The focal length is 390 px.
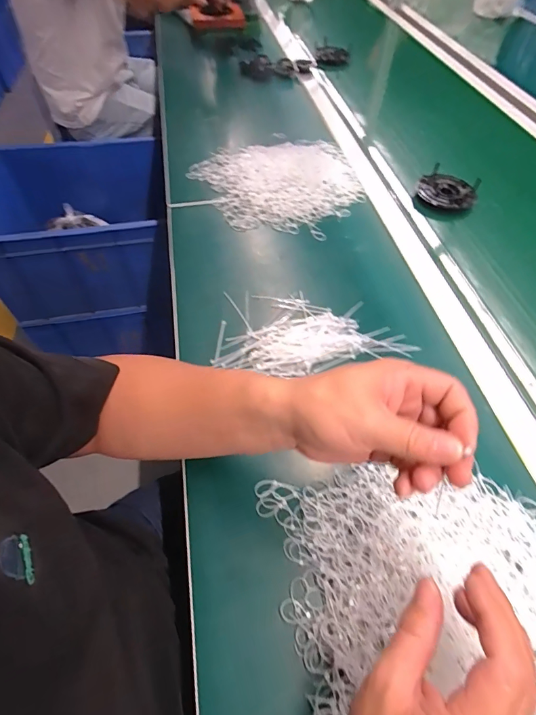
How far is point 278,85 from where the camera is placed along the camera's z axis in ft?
3.236

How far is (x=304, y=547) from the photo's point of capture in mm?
354

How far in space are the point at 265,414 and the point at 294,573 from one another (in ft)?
0.529

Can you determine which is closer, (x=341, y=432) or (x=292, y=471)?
(x=341, y=432)

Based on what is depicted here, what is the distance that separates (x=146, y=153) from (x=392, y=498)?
1.158 meters

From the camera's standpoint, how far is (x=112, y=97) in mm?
1139

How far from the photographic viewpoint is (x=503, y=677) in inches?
7.70

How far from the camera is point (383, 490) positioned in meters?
0.375

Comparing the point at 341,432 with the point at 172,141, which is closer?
the point at 341,432

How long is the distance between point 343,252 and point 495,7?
56.98 inches

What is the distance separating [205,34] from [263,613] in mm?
1386

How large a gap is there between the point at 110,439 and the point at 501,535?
361 millimetres

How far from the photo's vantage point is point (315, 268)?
1.852 feet

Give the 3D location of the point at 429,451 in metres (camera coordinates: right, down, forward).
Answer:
(0.102, 0.059, 0.244)

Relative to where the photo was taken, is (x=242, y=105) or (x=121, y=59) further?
(x=121, y=59)

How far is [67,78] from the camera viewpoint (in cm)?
110.6

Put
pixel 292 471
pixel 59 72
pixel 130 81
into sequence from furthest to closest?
pixel 130 81 > pixel 59 72 > pixel 292 471

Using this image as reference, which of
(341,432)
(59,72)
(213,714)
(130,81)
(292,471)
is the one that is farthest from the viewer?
(130,81)

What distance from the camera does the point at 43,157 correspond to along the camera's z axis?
1110 millimetres

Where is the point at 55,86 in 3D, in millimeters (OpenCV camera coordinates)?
(-616, -789, 1116)

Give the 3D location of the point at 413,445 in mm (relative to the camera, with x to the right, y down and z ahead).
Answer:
(92, 56, 246)

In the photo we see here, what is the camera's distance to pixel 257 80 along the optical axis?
38.17 inches

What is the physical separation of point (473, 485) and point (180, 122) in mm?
1019
